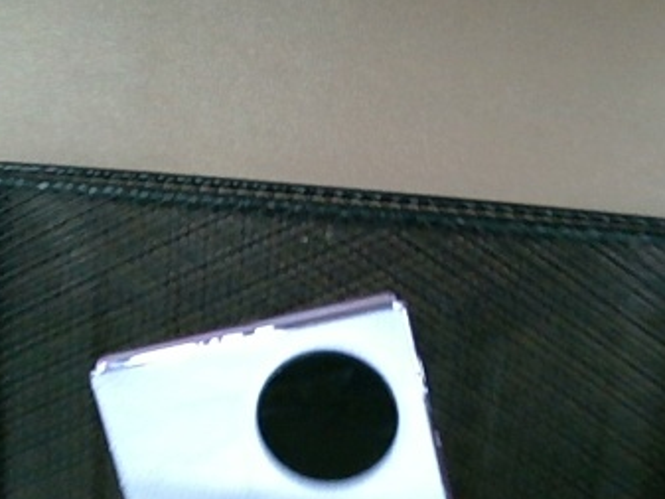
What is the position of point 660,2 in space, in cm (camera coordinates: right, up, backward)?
(9.9, 7.4, -23.5)

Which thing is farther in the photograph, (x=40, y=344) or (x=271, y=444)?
(x=40, y=344)

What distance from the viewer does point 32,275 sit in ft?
0.84

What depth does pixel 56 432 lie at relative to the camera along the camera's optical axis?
262 millimetres

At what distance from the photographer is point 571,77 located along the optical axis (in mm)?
240

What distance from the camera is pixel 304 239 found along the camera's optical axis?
0.25 m

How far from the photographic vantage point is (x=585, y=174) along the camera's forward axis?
242 millimetres

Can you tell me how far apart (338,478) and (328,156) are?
4.47 inches

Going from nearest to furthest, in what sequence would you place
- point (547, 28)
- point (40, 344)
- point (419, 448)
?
1. point (419, 448)
2. point (547, 28)
3. point (40, 344)

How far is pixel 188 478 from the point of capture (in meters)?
0.17

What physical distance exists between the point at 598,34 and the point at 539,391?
0.373 feet

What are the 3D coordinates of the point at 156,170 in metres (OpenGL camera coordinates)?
(-0.057, 0.025, -0.252)

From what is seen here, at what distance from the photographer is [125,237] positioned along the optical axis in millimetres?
252

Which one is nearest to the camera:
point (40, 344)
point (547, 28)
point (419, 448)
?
point (419, 448)

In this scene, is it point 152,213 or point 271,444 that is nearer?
point 271,444

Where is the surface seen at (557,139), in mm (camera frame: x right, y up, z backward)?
(70, 34, -242)

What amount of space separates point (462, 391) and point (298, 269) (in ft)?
0.22

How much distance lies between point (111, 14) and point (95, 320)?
0.10 m

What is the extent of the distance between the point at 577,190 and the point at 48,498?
209 mm

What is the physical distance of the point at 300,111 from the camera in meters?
0.25

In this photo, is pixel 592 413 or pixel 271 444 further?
pixel 592 413

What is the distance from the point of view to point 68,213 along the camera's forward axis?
0.25m

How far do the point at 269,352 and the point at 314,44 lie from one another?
0.12 m
